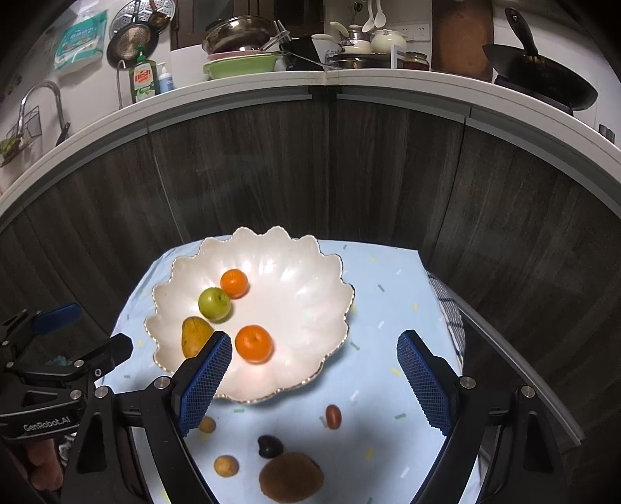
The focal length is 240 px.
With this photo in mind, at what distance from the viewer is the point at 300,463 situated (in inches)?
6.45

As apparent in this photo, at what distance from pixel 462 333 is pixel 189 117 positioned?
0.647 metres

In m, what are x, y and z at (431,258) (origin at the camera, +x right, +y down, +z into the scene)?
(0.239, -0.015, 0.447)

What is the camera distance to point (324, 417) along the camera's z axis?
23.5 centimetres

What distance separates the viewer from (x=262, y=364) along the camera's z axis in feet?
0.925

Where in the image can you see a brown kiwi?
(291, 481)

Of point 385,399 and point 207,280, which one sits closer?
point 385,399

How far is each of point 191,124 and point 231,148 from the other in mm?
114

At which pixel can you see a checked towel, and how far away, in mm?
(450, 314), 331 mm

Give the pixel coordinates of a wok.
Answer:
[543,85]

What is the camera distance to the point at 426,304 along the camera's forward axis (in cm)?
34.1

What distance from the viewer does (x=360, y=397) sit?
250 mm

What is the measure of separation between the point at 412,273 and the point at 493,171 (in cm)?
22.4

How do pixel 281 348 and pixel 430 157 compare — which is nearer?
pixel 281 348

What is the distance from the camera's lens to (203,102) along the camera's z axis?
1.242ft

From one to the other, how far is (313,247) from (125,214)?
0.448m

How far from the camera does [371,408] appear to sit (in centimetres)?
23.9

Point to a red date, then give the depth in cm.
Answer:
[333,417], 22.5 cm

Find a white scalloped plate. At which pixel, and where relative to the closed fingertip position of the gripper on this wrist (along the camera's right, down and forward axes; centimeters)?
[311, 271], offset (-0.5, -2.8, 23.7)

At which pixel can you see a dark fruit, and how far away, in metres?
[270,446], 0.193 metres

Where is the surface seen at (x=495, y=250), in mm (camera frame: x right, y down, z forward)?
(294, -26, 306)

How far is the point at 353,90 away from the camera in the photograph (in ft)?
1.405

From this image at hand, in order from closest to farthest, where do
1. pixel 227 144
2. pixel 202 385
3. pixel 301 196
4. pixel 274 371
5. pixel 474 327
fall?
pixel 202 385
pixel 274 371
pixel 474 327
pixel 227 144
pixel 301 196
